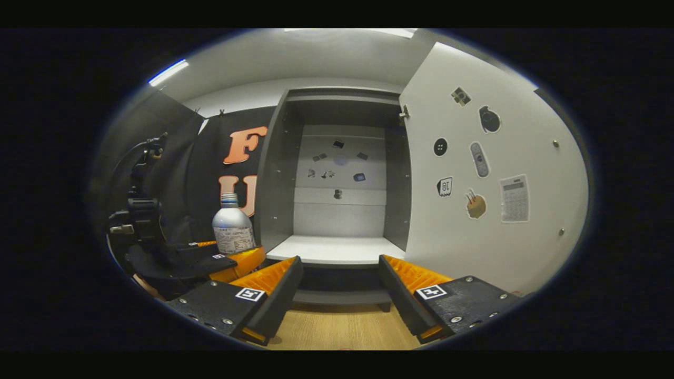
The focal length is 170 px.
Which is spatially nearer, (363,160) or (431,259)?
(431,259)

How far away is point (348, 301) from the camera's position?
0.51 m

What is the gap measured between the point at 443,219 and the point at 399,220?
0.882ft

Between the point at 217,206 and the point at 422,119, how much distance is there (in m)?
1.13

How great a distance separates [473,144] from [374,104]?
0.44 m

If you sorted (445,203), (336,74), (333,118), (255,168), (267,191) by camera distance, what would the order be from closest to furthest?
(445,203)
(267,191)
(333,118)
(255,168)
(336,74)

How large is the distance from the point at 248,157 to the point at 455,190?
105.0 centimetres

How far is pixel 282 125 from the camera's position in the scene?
1.524 ft

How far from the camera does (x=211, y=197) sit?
0.90 m

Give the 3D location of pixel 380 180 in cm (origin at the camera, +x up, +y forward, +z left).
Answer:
(12.9, 75.3, -21.8)

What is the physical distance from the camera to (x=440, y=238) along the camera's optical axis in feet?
0.96

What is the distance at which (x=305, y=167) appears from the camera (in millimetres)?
752

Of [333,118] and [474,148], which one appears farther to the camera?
[333,118]

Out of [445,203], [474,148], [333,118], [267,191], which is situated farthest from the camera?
[333,118]

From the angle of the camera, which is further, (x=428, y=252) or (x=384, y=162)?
(x=384, y=162)

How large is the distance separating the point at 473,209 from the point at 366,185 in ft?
1.85

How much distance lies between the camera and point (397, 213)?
0.58 meters

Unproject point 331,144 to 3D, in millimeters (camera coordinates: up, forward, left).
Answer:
(322, 756, 0)

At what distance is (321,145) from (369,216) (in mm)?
425

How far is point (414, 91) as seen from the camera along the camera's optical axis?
0.34 meters

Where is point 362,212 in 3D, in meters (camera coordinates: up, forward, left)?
(-0.034, 0.750, -0.133)

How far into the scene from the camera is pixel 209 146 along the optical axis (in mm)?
895

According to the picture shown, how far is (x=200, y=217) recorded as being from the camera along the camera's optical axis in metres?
0.85
